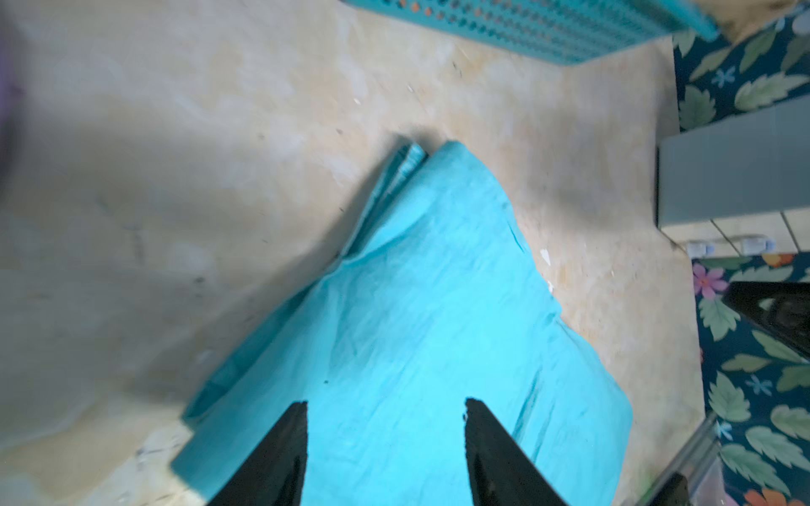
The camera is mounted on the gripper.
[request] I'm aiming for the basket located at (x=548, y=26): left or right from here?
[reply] Easy: right.
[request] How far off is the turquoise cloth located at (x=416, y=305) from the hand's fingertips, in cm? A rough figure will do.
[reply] Looks like 6 cm.
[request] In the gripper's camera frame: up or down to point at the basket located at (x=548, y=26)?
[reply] Nudge it up.
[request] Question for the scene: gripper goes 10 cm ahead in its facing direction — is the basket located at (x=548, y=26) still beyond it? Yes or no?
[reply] yes
